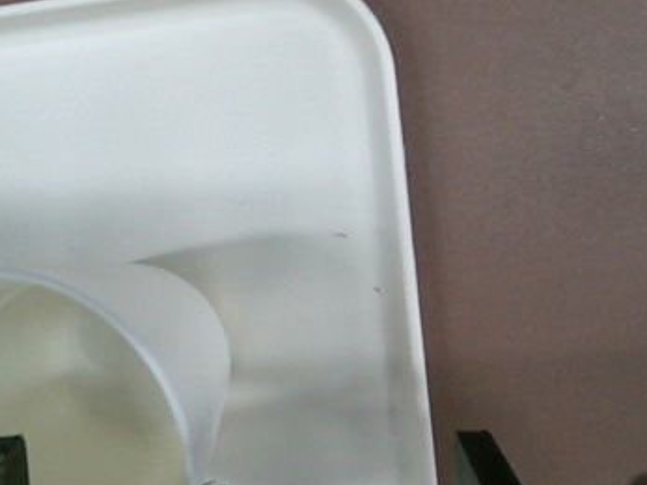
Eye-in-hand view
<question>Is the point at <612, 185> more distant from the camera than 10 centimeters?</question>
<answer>yes</answer>
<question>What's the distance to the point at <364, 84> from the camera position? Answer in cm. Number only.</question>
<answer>20.4</answer>
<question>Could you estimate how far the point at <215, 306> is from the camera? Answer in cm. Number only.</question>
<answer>21.6</answer>
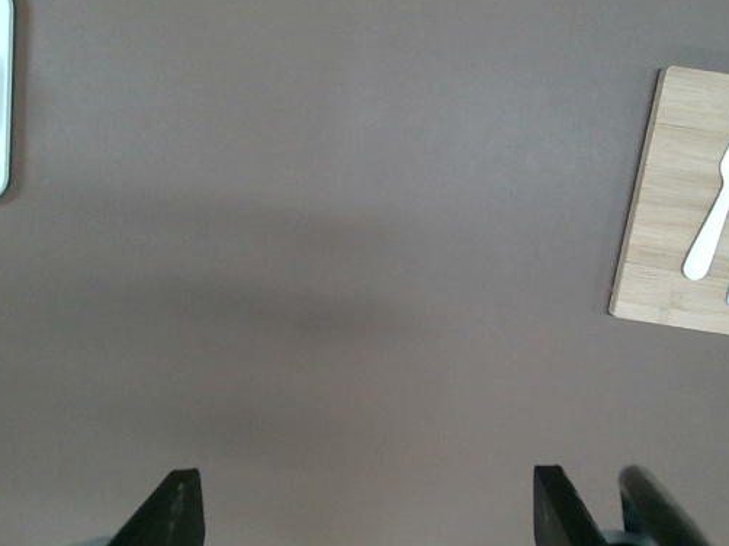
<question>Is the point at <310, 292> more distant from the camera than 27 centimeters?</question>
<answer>yes</answer>
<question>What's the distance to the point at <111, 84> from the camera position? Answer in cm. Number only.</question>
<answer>55.5</answer>
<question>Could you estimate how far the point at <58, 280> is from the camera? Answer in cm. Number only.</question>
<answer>59.7</answer>
